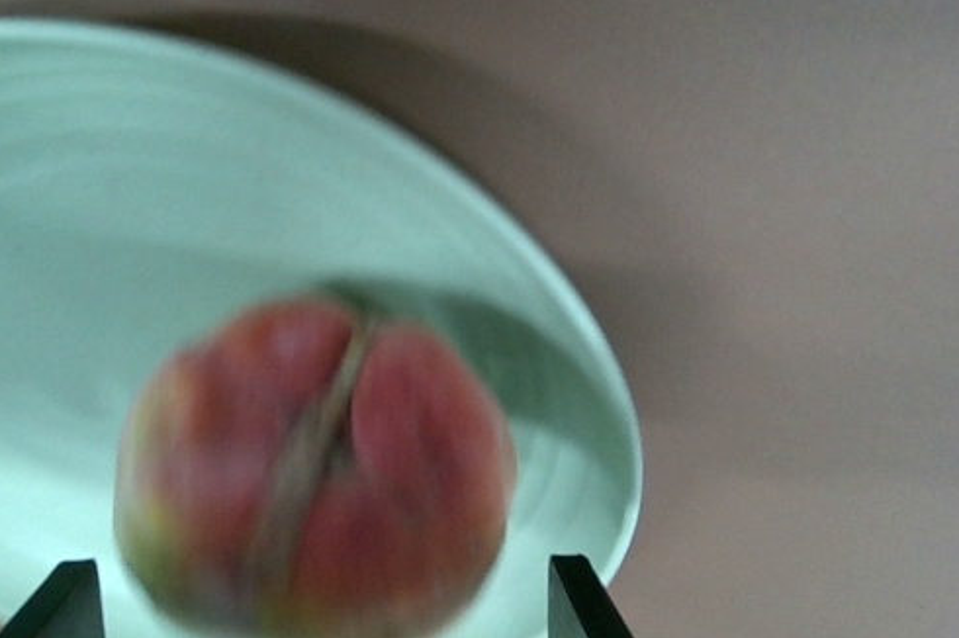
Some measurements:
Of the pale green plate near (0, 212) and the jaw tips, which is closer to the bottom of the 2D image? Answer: the jaw tips
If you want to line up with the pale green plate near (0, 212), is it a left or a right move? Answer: left
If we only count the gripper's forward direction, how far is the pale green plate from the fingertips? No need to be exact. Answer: 1 cm
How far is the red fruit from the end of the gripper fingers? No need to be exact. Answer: 4 cm
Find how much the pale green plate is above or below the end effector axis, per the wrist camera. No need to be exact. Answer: up 8 cm
